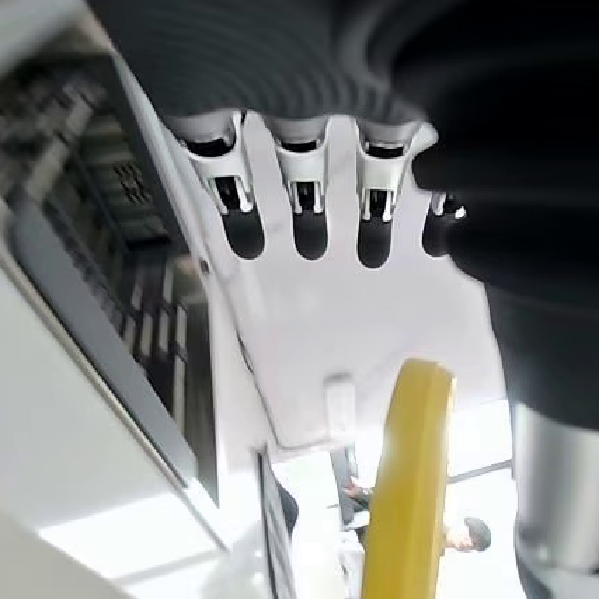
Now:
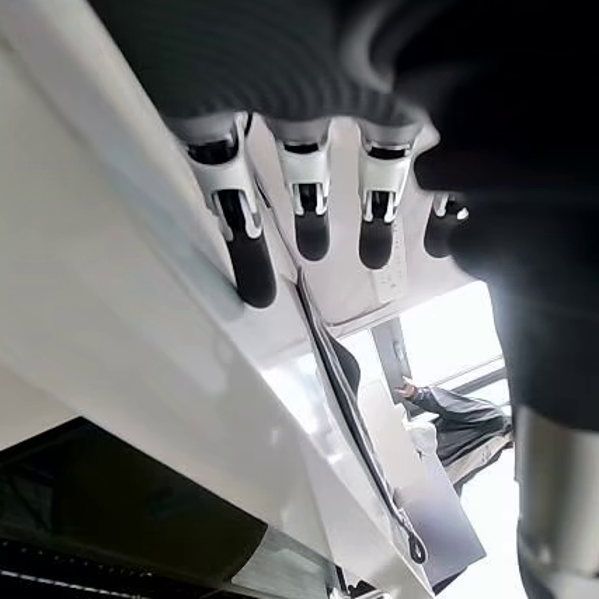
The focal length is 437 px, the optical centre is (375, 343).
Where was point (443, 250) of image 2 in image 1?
on the gripper
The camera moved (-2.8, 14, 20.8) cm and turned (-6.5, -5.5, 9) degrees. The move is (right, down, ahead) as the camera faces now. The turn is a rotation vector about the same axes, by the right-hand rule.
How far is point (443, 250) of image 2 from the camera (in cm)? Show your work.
Same point in image 1: it moves with the camera, so can't triangulate
Depth ≈ 17.8 cm
